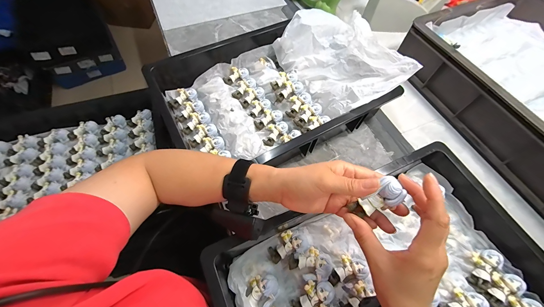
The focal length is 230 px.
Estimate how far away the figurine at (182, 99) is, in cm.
50.7
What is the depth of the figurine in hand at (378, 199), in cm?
25.5
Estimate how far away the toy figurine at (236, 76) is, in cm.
53.8
